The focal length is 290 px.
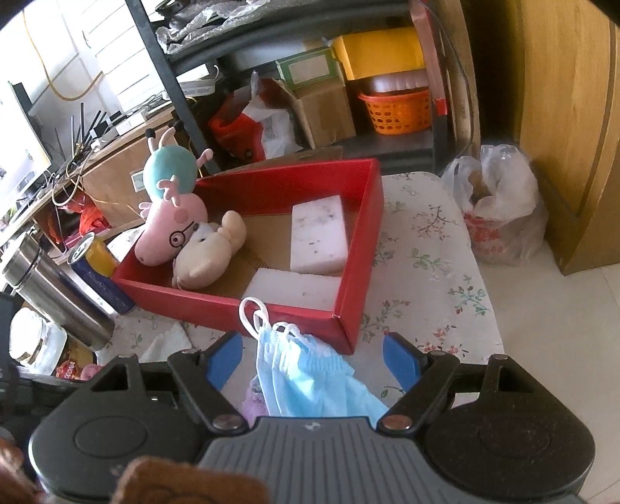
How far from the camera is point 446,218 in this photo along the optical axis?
11.31 inches

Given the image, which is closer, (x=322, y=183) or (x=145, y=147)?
(x=322, y=183)

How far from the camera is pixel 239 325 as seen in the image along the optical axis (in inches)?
9.64

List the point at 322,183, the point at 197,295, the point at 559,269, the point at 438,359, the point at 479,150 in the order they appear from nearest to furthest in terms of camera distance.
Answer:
the point at 438,359 → the point at 197,295 → the point at 322,183 → the point at 559,269 → the point at 479,150

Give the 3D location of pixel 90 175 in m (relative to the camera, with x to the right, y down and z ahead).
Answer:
(-0.651, -0.276, 0.628)

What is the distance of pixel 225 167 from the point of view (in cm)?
68.2

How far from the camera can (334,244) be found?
0.916 feet

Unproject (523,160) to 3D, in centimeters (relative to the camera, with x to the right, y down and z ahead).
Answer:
(38.3, -19.7, 39.4)

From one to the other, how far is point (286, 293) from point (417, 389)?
0.197 metres

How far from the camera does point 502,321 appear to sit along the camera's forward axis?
0.451 metres

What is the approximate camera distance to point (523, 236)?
473 mm

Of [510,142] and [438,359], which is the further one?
[510,142]

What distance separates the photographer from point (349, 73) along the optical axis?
1.737 feet

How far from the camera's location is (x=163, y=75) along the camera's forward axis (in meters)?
0.451

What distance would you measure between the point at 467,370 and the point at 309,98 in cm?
67.8

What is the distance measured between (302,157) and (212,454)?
1.640 ft

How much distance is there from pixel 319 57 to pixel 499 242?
1.914 ft

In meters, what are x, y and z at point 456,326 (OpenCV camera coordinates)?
(0.119, 0.047, 0.216)

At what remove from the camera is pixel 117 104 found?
0.790 m

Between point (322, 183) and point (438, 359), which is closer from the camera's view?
point (438, 359)

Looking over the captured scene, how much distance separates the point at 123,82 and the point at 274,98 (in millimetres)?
608

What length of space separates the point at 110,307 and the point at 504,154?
70.7 cm

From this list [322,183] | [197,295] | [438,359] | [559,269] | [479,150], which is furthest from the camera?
[479,150]
